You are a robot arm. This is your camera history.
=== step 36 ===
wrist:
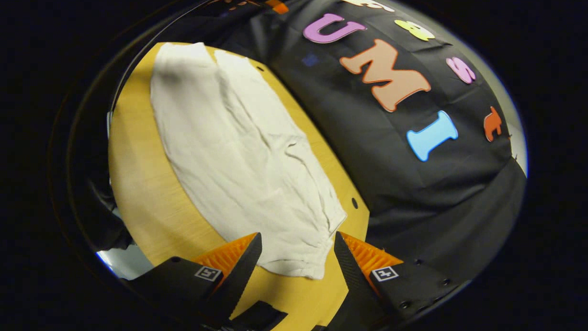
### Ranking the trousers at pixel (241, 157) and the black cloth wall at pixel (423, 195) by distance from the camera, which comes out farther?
black cloth wall

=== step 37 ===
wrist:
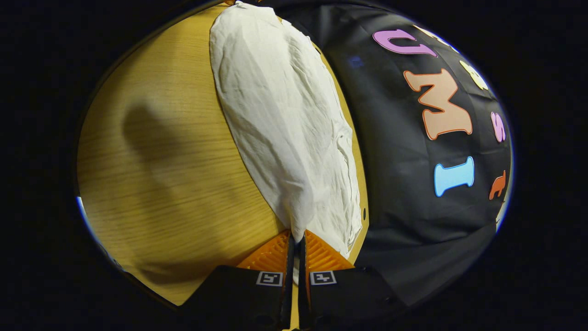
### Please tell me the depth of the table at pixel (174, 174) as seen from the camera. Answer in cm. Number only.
6.4

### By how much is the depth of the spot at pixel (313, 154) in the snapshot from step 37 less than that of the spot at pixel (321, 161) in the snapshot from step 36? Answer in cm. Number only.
38.9

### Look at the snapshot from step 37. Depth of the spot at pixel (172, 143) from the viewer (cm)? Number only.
6.4

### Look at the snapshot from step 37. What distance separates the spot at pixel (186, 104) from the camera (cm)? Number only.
7.0

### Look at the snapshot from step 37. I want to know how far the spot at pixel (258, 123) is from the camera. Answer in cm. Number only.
10.9

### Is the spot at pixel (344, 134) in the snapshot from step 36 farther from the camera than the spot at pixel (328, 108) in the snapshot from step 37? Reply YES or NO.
YES

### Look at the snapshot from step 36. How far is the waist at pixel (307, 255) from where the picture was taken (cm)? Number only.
23.8

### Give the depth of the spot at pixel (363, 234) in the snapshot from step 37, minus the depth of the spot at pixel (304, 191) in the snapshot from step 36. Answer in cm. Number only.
18.5

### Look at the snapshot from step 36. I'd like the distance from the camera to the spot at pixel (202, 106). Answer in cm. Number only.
25.1

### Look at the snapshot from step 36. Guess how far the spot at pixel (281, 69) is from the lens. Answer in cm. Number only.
68.2

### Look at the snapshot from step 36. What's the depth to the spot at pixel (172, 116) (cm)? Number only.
18.8

